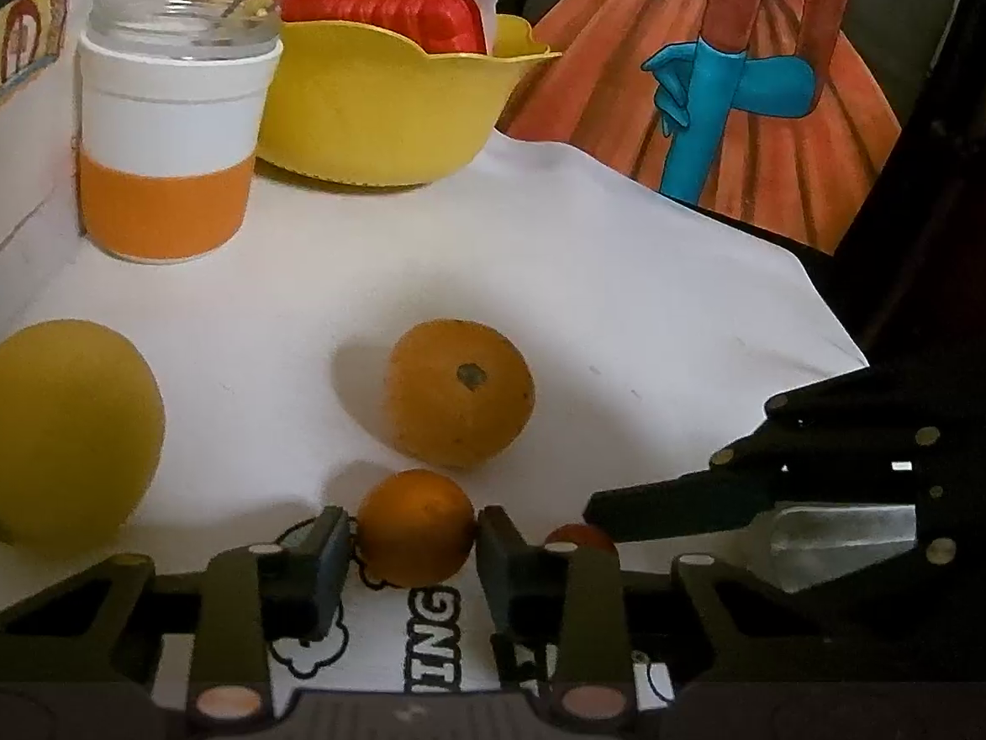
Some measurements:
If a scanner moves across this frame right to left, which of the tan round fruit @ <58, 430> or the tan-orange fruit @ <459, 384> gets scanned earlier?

The tan-orange fruit.

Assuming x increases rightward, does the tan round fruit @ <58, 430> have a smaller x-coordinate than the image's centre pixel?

Yes.

